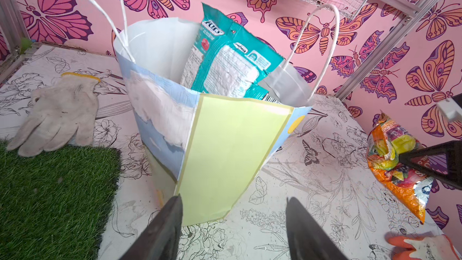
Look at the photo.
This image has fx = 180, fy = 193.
> An instruction says 'move ___ from the white glove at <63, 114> to reach the teal packet at <231, 60>' in the camera's view. Which word would make it wrong, right or left?
A: left
B: right
A
> If a scanner moves across this frame right to left, which of the teal packet at <231, 60> or the white glove gets scanned earlier?
A: the teal packet
B: the white glove
A
> If the picture were mirrored top-to-bottom, would the white glove then sit nearer the top edge than the teal packet at <231, 60>?
A: no
B: yes
B
> Compared with the white glove, does the teal packet at <231, 60> have more room between it and the photo's bottom edge?
A: no
B: yes
B
> First claim: the teal packet at <231, 60> is closer to the camera than the white glove. Second claim: the white glove is closer to the camera than the teal packet at <231, 60>. Which should be rejected, the second claim or the first claim?
A: the first claim
B: the second claim
B
> With equal real widths, which would appear wider in the image: the white glove or the teal packet at <231, 60>?
A: the teal packet
B: the white glove
A
